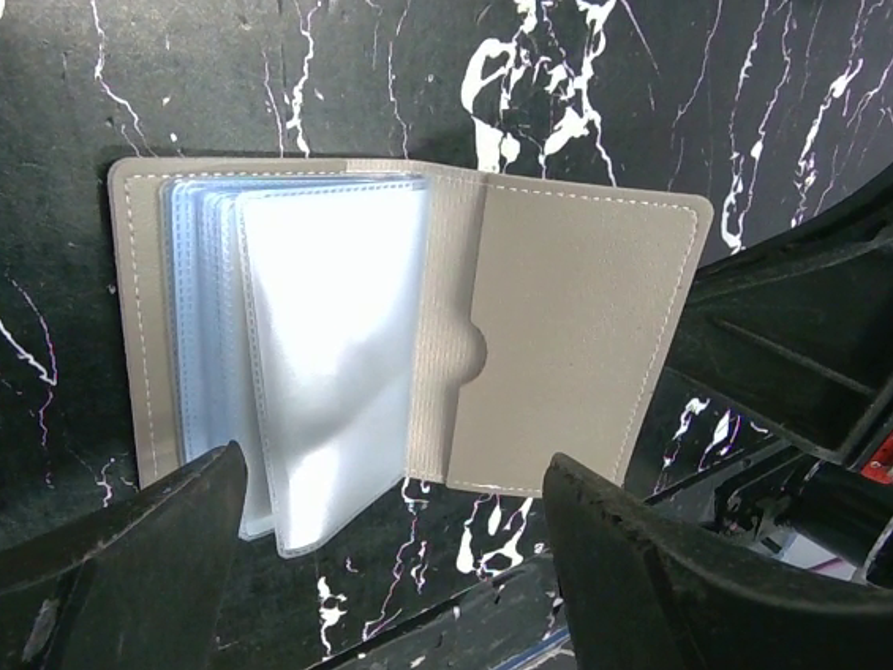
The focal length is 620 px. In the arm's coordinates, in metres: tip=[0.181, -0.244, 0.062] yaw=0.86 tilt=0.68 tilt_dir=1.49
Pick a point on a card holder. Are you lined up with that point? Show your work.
Card holder: at (375, 323)
Where the gripper would land if it went straight down: (337, 413)
Offset right in the image ≈ 0.015 m
Offset up in the image ≈ 0.022 m
Image right, in the arm's axes = (cos(yaw), sin(yaw)) = (cos(0.86), sin(0.86)) = (0.652, 0.758)
Image up, in the arm's axes = (-sin(yaw), cos(yaw)) = (-0.758, 0.652)
Move = offset right × image right + offset up × image up = 0.015 × (0.652, 0.758) + 0.022 × (-0.758, 0.652) = (-0.007, 0.026) m
New position = tip + move = (0.181, -0.244) + (-0.007, 0.026) = (0.174, -0.218) m
Length of the move = √((-0.007)² + 0.026²) = 0.027 m
Lined up (within 0.02 m)? 0.027 ≥ 0.02, so no
